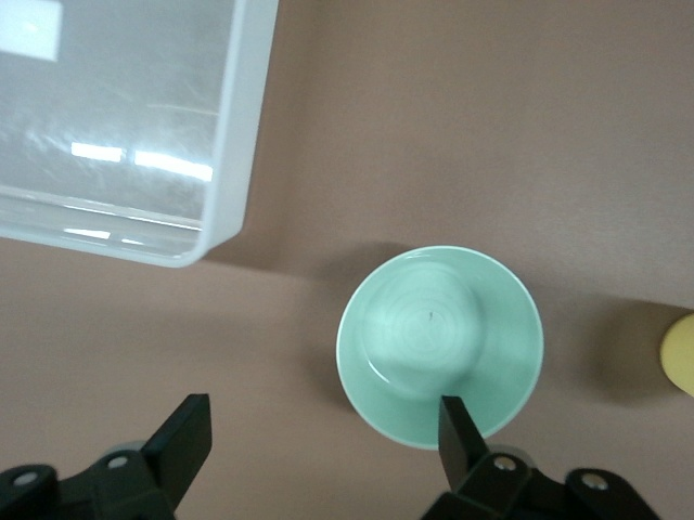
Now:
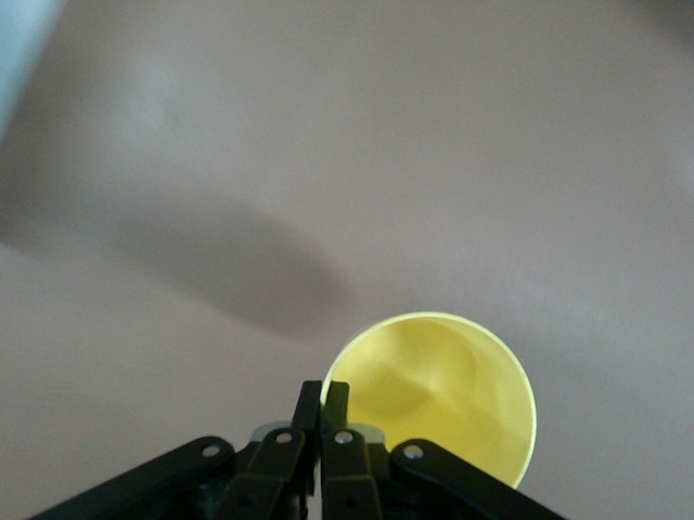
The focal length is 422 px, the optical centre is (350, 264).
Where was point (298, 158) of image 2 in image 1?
[551, 86]
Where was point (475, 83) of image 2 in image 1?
out of view
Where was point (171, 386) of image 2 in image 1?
[485, 365]
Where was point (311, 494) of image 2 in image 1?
on the gripper
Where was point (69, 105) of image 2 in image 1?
[313, 109]
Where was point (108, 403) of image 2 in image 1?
[427, 403]
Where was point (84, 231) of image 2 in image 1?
[358, 232]
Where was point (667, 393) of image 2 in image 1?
out of view
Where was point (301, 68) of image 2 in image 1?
out of view
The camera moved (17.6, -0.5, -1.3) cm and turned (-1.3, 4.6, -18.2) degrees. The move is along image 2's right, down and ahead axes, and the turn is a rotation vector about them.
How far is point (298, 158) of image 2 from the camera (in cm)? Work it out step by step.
Match in image 1: (551, 86)
Lens distortion: small
Corrected for the turn = (551, 86) rotated by (1.3, -4.6, 18.2) degrees = (558, 146)
Shift in x = 558 − 298 = 260 px
Pixels from centre = 558 − 350 = 208 px
Depth = (focal length × move right − pixels from centre × move ahead) ÷ shift = (422 × 17.6 − 208 × (-1.3)) ÷ 260 = (7427.2 − (-270.4)) ÷ 260 = 7697.6 ÷ 260 = 29.6 cm
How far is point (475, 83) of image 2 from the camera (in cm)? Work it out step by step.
Match in image 1: out of view, so can't triangulate
Estimated depth ≈ 29.4 cm
